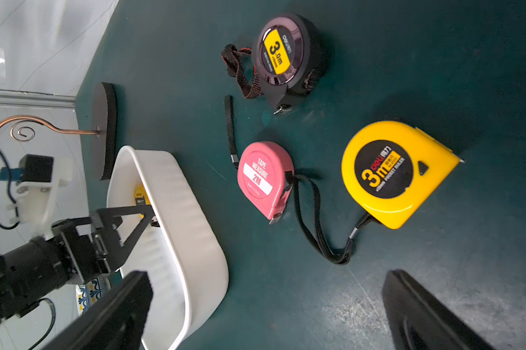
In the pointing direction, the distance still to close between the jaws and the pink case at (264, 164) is 140 millimetres.
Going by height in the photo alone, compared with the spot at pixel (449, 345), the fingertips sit higher.
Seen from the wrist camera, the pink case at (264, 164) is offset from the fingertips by 4 millimetres right.
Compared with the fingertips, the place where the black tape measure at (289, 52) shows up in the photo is higher.
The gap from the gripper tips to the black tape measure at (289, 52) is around 156 millimetres.
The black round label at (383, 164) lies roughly 104 millimetres from the fingertips.
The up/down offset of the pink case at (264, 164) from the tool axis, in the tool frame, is 31 millimetres down.
